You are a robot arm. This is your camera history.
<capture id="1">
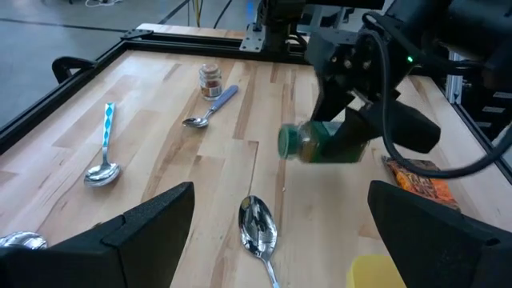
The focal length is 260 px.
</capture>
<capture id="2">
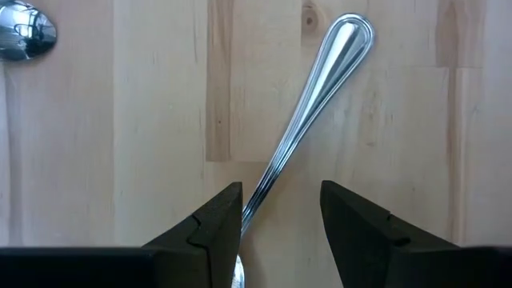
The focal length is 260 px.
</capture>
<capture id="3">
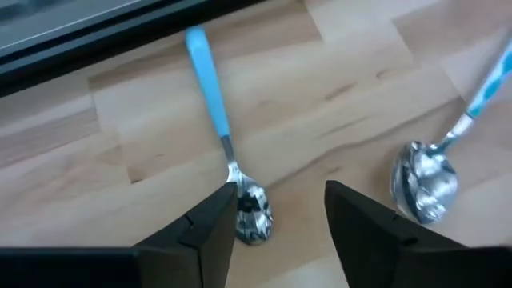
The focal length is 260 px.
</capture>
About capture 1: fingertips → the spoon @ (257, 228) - 182 mm
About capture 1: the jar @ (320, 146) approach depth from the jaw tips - 197 mm
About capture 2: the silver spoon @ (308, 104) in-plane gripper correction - right by 13 mm; up by 32 mm
